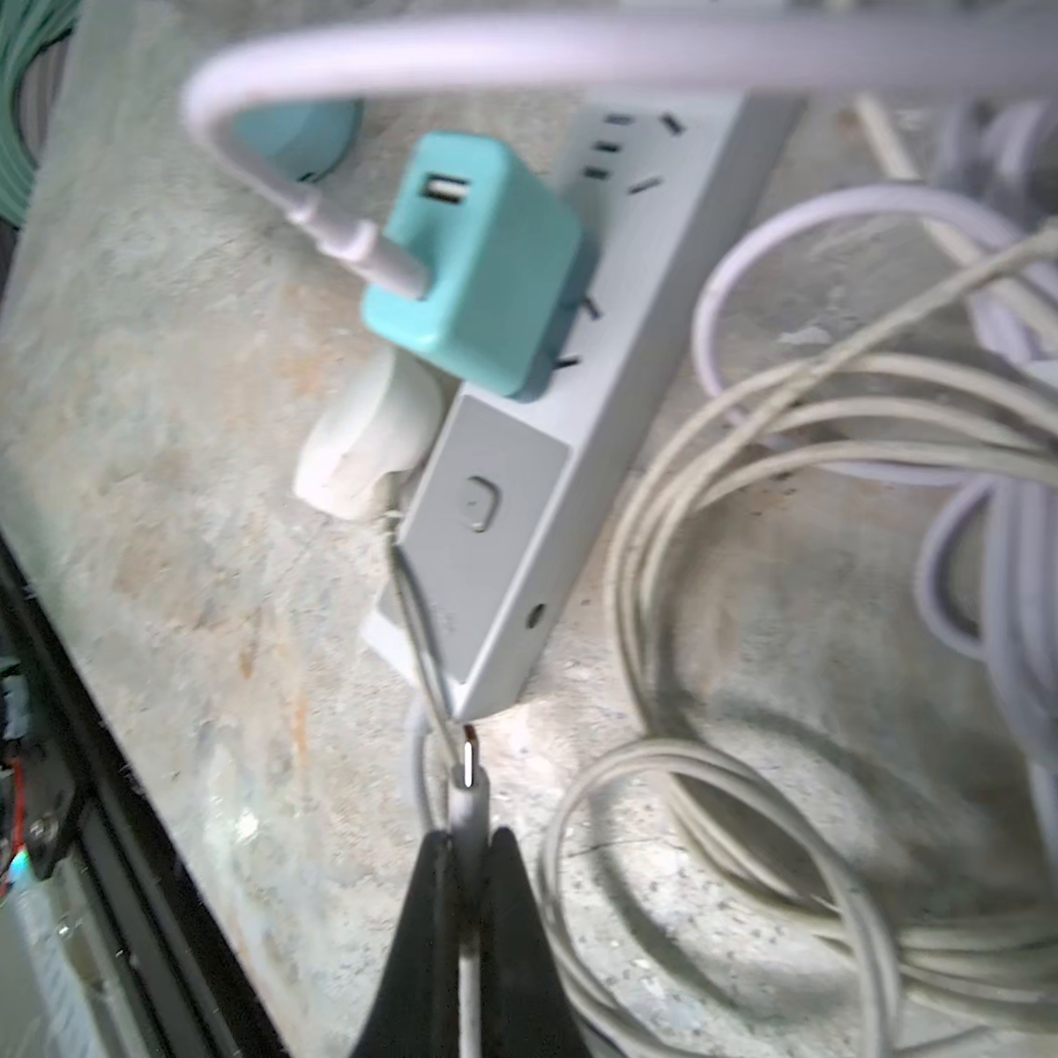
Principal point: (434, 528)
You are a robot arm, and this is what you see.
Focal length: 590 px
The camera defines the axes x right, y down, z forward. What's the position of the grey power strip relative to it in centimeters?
[4.8, -7.8, 13.9]
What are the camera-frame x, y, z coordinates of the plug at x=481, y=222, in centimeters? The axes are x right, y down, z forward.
[0.5, -5.4, 11.4]
